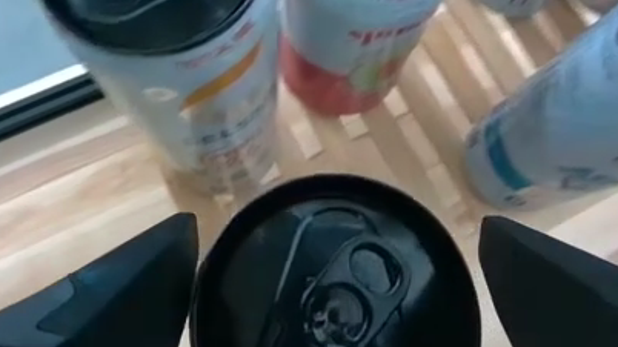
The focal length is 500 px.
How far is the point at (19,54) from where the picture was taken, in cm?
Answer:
130.9 cm.
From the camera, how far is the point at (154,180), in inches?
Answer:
16.6 in.
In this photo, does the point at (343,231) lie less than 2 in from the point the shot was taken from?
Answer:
No.
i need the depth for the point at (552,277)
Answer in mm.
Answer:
82 mm.
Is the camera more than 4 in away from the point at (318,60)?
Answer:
Yes.
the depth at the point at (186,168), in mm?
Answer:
196 mm.
